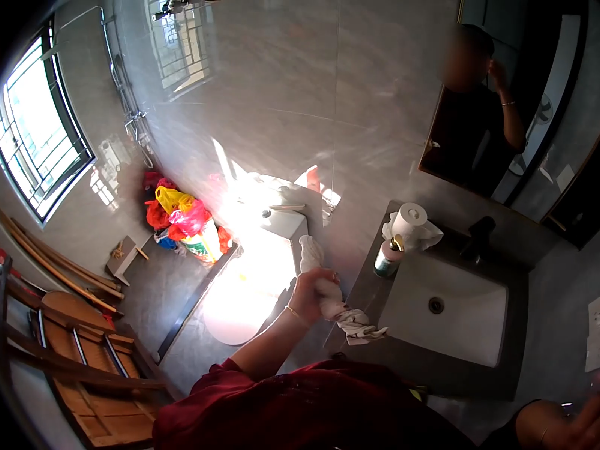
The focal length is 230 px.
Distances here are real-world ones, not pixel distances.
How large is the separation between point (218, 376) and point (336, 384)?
0.181m

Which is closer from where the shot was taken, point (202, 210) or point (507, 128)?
point (507, 128)

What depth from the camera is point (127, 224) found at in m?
1.710

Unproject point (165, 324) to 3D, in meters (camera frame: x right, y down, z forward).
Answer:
(-1.033, 0.732, 1.411)

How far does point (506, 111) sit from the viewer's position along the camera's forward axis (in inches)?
18.99

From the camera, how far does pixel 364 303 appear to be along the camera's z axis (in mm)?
546

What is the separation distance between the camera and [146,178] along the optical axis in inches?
66.35

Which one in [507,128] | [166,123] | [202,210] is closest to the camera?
[507,128]

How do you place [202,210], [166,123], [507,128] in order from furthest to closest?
[202,210]
[166,123]
[507,128]

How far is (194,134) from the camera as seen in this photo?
100.0 cm

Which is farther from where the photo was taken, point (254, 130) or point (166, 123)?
point (166, 123)

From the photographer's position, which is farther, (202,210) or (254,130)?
(202,210)

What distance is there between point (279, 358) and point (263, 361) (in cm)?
3.3

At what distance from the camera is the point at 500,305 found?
53.5 centimetres

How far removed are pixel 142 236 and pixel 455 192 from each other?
2.279 m

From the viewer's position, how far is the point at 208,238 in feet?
5.270

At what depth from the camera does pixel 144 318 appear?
57.19 inches

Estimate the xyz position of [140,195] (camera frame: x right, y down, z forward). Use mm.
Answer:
(-1499, -272, 1766)

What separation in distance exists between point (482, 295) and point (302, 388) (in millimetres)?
716

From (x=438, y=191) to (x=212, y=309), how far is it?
44.72 inches

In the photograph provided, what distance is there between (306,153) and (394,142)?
0.978ft

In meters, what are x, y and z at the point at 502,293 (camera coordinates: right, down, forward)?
(0.674, 0.234, 0.531)

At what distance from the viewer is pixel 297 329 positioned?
380 mm
